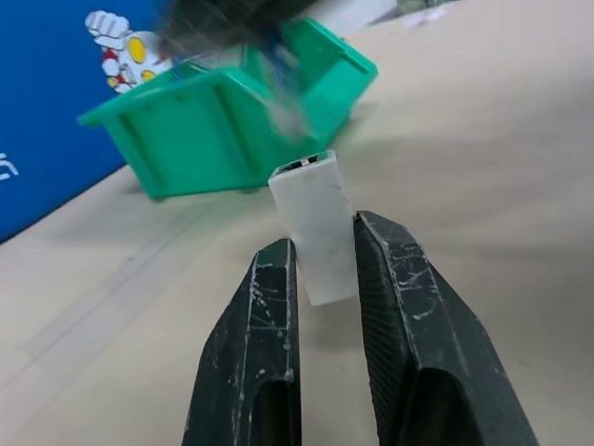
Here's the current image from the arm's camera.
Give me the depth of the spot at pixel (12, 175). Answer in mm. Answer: 350
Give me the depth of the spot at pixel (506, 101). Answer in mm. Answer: 237
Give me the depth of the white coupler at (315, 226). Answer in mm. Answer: 99
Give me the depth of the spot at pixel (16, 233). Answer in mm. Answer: 365
